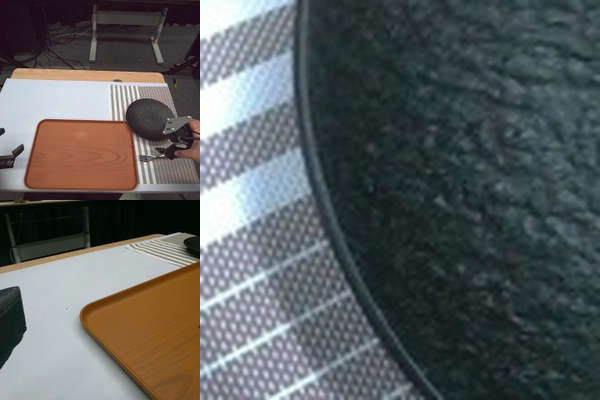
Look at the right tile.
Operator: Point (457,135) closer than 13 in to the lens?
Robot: Yep.
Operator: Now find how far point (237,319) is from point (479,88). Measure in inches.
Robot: Close to 3.1 in.
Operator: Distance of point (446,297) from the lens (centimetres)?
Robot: Looks like 17.4 cm.
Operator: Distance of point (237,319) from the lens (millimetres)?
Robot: Estimated at 173 mm.
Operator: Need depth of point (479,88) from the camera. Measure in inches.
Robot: It's 7.6 in away.
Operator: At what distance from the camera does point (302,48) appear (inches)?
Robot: It's about 6.6 in away.
